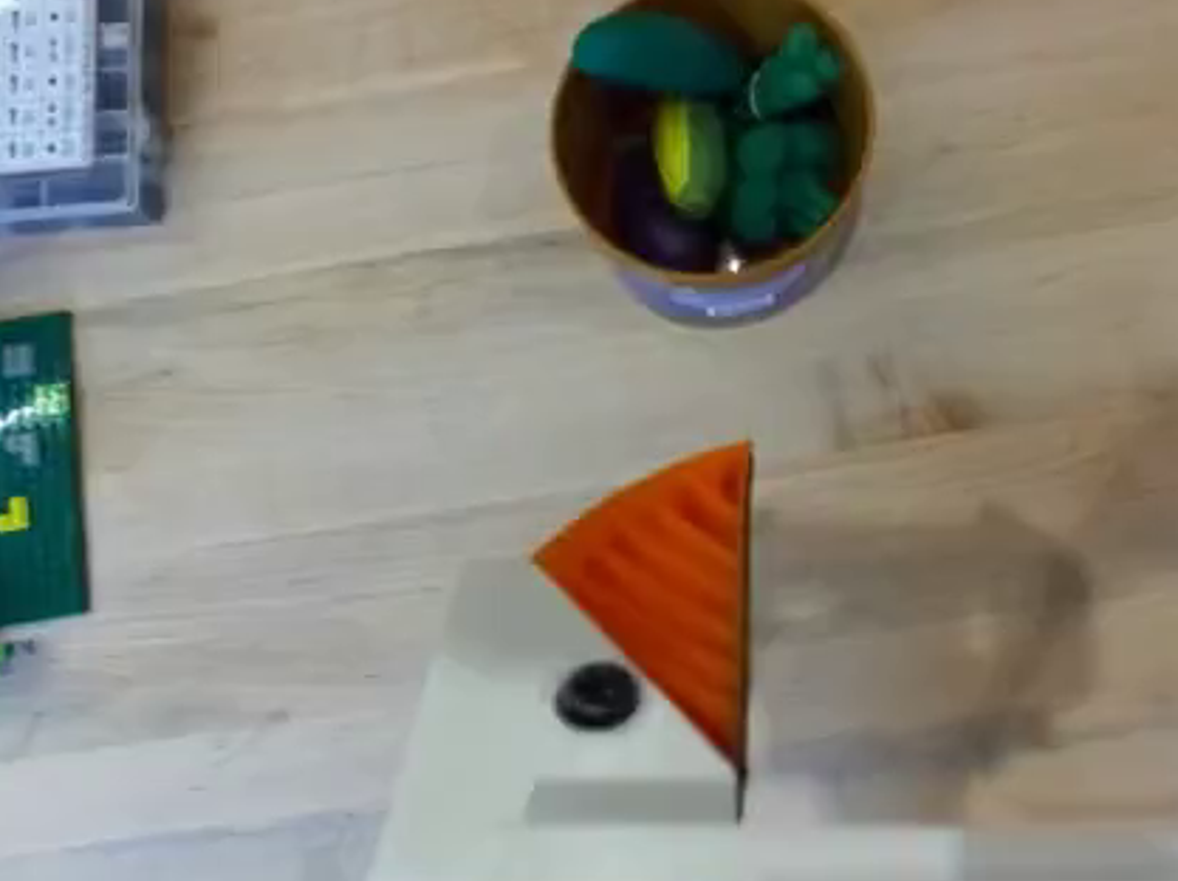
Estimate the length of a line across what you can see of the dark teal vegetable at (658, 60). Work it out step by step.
Real size ≈ 3.0 cm
Edges: (653, 92), (666, 14)
Apparent size = √((666 − 653)² + (92 − 14)²) = 79 px
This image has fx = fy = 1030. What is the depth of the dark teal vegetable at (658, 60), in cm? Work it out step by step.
Depth = focal length × real size ÷ apparent size = 1030 × 3.0 ÷ 79 = 39.1 cm
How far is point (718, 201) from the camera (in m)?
0.434
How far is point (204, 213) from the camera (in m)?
0.477
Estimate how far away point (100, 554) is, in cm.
44.2
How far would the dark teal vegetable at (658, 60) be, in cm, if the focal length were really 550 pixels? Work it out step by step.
Depth = focal length × real size ÷ apparent size = 550 × 3.0 ÷ 79 = 20.9 cm
